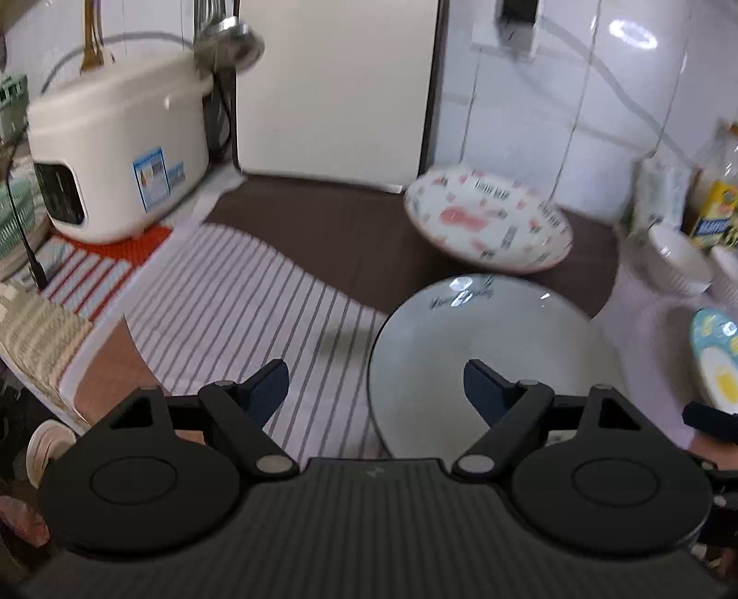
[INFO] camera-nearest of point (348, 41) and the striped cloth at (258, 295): The striped cloth at (258, 295)
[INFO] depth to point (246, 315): 258 millimetres
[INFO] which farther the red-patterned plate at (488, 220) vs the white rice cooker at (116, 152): The red-patterned plate
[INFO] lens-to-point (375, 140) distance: 388 millimetres
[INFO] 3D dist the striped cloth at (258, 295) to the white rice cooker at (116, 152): 223 millimetres
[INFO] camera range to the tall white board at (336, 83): 354 millimetres
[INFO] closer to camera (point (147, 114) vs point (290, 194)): Point (147, 114)
